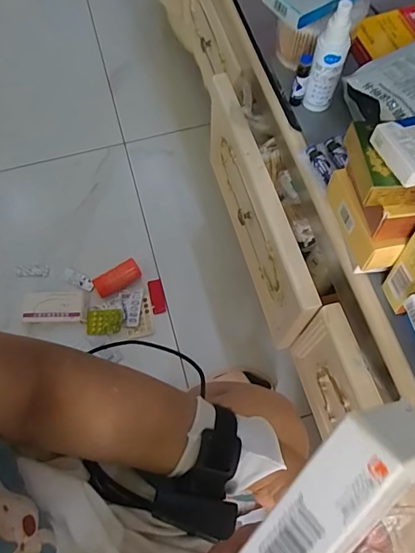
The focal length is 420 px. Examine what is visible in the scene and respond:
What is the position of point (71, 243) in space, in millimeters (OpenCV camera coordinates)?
(-356, -85, 1079)

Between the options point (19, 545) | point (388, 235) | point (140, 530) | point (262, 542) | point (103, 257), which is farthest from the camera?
point (103, 257)

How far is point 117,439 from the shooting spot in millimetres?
341

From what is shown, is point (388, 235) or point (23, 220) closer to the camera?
point (388, 235)

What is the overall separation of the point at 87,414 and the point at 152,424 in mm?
53

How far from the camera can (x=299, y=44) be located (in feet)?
1.99

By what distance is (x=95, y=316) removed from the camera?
94.0cm

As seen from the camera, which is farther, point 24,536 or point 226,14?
point 226,14

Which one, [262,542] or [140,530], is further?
[140,530]

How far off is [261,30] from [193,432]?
60.2 cm

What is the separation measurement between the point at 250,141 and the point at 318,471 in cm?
55.1

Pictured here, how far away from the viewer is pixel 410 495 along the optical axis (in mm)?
349

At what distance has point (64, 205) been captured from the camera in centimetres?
112.5

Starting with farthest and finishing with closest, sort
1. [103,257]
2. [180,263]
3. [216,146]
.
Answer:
[180,263], [103,257], [216,146]

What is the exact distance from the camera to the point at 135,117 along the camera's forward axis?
1294 mm

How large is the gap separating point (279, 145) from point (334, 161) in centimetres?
14.5

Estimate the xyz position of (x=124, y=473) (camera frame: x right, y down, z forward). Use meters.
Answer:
(-0.080, 0.189, 0.400)

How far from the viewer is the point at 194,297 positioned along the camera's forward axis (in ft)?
3.88

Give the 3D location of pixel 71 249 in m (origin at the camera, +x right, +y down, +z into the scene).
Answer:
(-0.353, -0.070, 1.075)

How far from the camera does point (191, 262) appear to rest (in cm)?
119.3

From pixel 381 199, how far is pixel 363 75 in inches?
9.54

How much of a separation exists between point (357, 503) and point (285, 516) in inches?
1.04

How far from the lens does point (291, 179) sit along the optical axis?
0.64 metres
